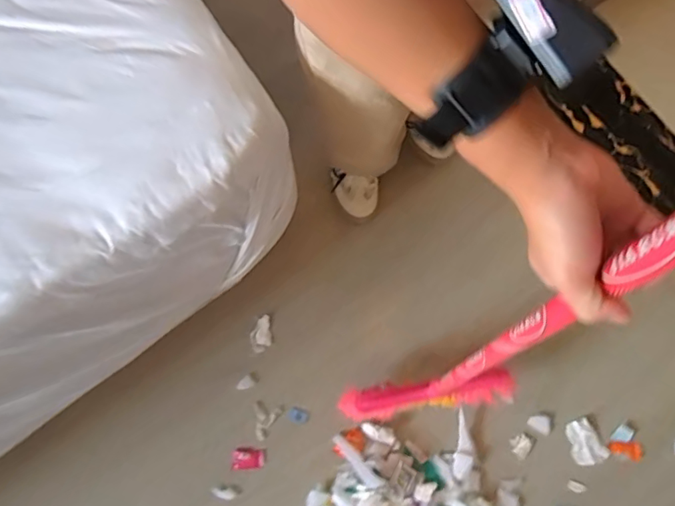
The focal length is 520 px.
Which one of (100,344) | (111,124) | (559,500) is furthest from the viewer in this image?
(559,500)

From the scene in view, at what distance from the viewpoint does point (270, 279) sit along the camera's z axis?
112.0 centimetres

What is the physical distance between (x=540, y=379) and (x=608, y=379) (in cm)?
13.7

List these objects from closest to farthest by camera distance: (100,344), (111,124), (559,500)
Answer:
(111,124) → (100,344) → (559,500)

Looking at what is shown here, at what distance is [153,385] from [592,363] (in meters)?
0.882

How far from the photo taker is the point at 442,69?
0.916 feet

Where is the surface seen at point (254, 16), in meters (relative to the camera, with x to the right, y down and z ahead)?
(-0.208, -0.595, 1.316)

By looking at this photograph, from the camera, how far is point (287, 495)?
1023 mm

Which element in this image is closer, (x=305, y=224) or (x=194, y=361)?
(x=194, y=361)

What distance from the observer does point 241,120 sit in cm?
55.3

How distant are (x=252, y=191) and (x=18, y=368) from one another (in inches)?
13.01

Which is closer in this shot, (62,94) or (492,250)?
(62,94)

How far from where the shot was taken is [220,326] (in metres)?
1.074

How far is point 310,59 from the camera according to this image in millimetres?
576

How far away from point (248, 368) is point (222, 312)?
0.417ft

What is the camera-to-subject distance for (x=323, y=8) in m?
0.269

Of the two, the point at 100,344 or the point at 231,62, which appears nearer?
the point at 231,62

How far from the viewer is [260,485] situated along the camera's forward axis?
40.53 inches

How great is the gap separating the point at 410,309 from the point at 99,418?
63.5 centimetres

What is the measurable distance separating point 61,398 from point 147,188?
1.218ft

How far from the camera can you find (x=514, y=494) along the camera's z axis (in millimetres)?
1022

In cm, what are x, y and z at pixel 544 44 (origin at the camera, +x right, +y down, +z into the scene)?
(10.7, -10.8, 27.0)

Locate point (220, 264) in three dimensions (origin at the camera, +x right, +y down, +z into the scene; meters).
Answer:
(-0.161, 0.016, 0.722)
